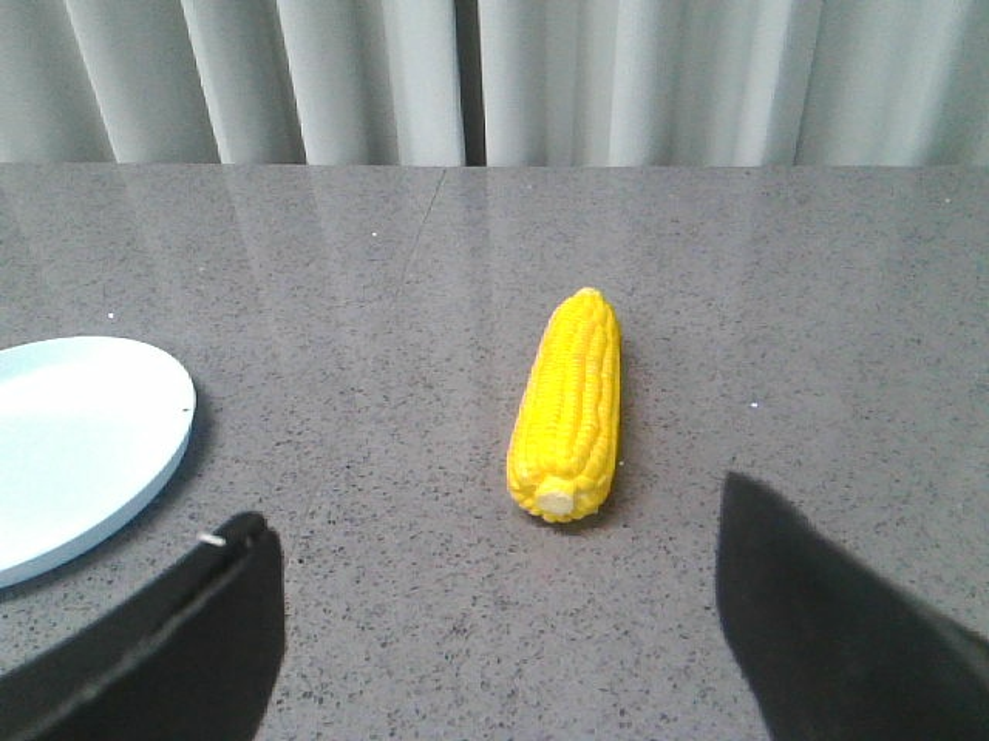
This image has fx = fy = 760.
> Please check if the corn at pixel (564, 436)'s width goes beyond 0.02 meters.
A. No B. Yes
B.
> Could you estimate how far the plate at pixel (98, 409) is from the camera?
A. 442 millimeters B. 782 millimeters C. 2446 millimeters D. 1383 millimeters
A.
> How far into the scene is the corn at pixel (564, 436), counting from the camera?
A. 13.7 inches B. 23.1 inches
A.
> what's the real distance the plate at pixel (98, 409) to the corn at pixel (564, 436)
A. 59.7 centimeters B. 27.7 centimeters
B.
